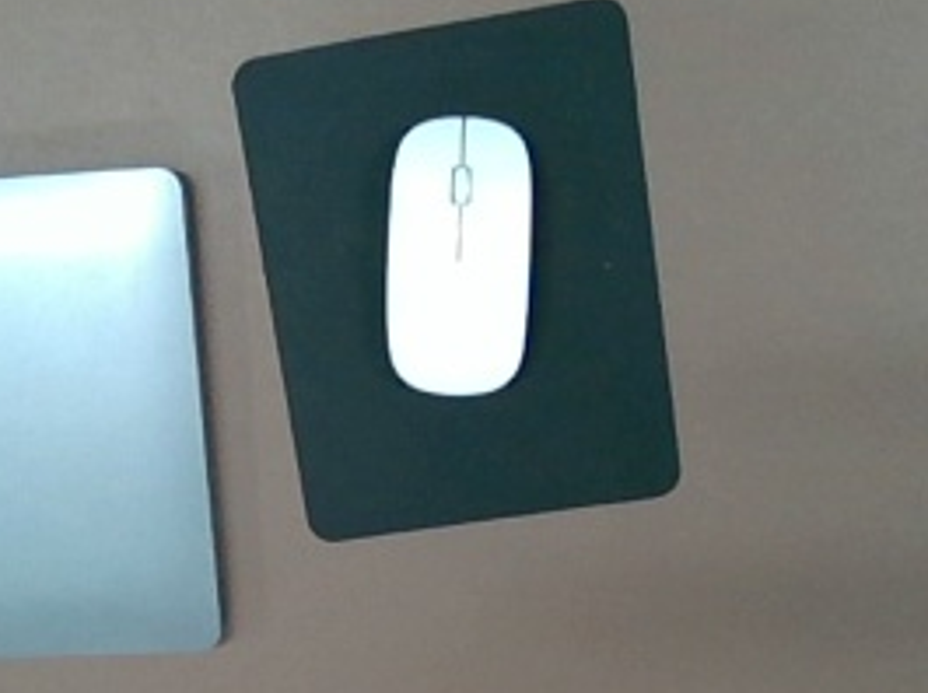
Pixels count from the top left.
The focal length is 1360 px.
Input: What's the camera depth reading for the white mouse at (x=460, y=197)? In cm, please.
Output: 55.1
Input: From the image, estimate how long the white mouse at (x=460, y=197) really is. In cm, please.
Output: 11.2
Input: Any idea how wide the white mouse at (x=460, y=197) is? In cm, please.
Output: 5.7
